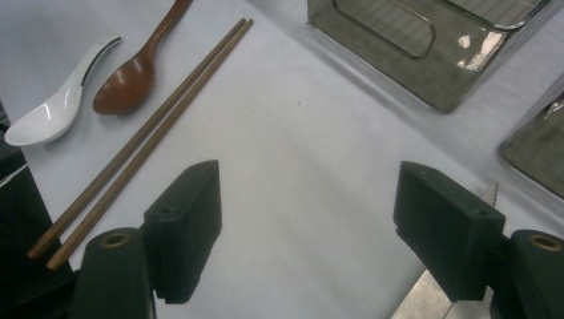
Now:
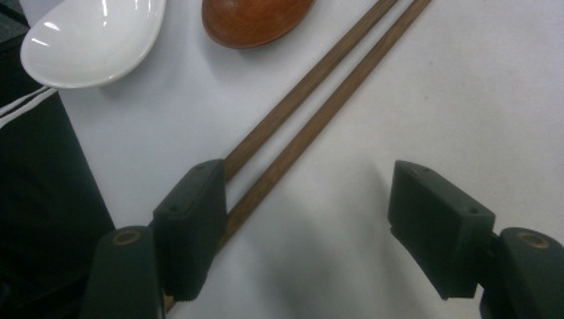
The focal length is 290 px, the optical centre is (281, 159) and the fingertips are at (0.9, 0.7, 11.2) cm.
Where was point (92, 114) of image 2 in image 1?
[42, 163]
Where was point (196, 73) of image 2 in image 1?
[96, 132]
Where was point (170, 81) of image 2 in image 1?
[83, 138]
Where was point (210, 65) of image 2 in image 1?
[104, 127]
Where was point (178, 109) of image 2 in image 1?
[86, 150]
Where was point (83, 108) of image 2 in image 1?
[37, 160]
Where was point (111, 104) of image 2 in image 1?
[52, 156]
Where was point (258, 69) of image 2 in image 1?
[127, 124]
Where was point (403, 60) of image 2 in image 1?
[197, 105]
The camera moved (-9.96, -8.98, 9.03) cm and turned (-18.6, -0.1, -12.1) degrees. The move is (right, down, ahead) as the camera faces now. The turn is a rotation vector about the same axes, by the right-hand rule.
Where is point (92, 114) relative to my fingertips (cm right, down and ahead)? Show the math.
In image 1: (42, 163)
Lens distortion: small
Corrected for the turn = (42, 163) rotated by (18.6, 0.1, 12.1) degrees = (39, 11)
Shift in y = 11 - 114 = -103 px
Pixels from centre = 11 - 159 = -148 px
Depth = (focal length * move down - pixels from centre * move ahead) / shift = (290 * (-8.98) - (-148) * 9.03) / (-103) = (-2604.2 - (-1336.44)) / (-103) = -1267.76 / (-103) = 12.3 cm
Right of the camera = (x - centre x) * depth / focal length = (92 - 281) * 12.3 / 290 = -8.0 cm
Down from the camera = (y - centre y) * depth / focal length = (114 - 159) * 12.3 / 290 = -1.9 cm
Offset = (right, down, depth) - fingertips = (-8.0, -1.9, 12.3) - (0.9, 0.7, 11.2) = (-8.9, -2.6, 1.1) cm
Between the fingers? no
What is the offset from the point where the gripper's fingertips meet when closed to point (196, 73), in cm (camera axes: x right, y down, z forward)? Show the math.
In image 1: (96, 132)
Lens distortion: small
Corrected for the turn = (96, 132) rotated by (18.6, 0.1, 12.1) degrees = (97, -14)
Shift in x = 97 - 196 = -99 px
Pixels from centre = 97 - 281 = -184 px
Depth = (focal length * move right - pixels from centre * move ahead) / shift = (290 * (-9.96) - (-184) * 9.03) / (-99) = (-2888.4 - (-1661.52)) / (-99) = -1226.88 / (-99) = 12.4 cm
Right of the camera = (x - centre x) * depth / focal length = (196 - 281) * 12.4 / 290 = -3.6 cm
Down from the camera = (y - centre y) * depth / focal length = (73 - 159) * 12.4 / 290 = -3.7 cm
Offset = (right, down, depth) - fingertips = (-3.6, -3.7, 12.4) - (0.9, 0.7, 11.2) = (-4.5, -4.4, 1.2) cm
Between the fingers? no
